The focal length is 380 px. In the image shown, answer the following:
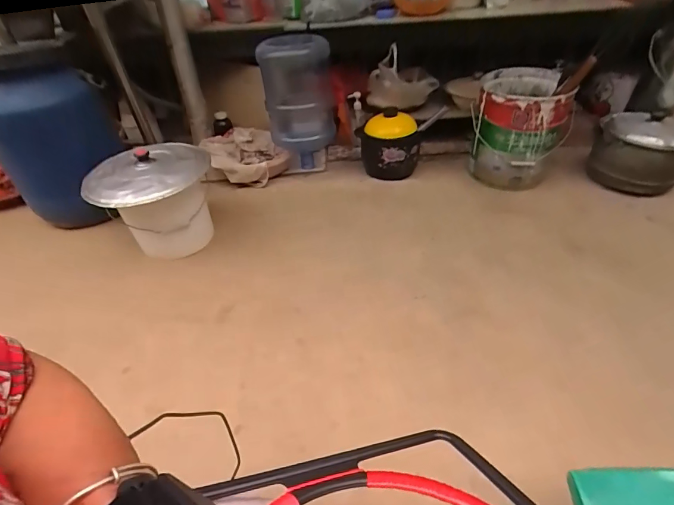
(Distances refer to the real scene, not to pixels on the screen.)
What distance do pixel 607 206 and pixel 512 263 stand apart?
0.498m

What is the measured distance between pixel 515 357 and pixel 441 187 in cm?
62.7

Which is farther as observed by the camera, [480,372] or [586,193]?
[586,193]

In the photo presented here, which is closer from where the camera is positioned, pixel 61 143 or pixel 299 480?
pixel 299 480

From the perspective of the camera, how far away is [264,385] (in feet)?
2.810

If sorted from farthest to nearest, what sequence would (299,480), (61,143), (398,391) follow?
(61,143) > (398,391) > (299,480)

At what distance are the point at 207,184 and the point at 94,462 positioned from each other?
1.499 meters

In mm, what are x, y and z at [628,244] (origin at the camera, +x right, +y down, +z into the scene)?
(900, -25, 1168)

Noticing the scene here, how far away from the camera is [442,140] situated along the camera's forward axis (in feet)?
5.350

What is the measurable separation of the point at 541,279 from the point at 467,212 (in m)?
0.296

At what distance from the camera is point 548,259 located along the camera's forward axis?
1092mm

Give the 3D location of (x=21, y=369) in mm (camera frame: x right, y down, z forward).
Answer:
(-208, 77, 250)

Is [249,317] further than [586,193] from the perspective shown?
No

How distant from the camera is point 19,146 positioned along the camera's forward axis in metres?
1.124

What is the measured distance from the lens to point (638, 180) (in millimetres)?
1255

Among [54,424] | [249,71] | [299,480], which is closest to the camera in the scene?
[54,424]

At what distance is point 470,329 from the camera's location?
0.942 meters

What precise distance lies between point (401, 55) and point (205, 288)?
3.679 ft

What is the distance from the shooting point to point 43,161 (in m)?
1.148

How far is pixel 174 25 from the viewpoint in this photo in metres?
1.425

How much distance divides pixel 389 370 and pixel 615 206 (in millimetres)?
1017

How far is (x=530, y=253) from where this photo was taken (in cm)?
110.4

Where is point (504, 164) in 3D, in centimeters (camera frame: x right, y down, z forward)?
(58.6, -30.9, 132.3)
